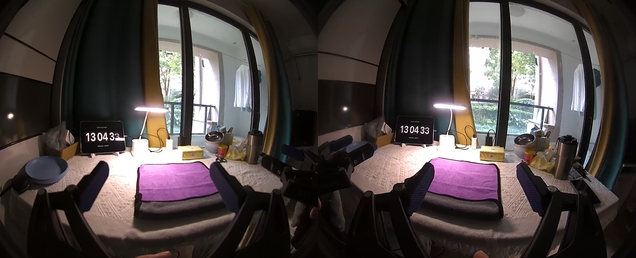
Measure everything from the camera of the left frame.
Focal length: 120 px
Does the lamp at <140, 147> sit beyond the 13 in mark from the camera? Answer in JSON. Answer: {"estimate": true}
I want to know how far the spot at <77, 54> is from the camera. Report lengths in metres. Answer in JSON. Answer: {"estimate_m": 0.526}
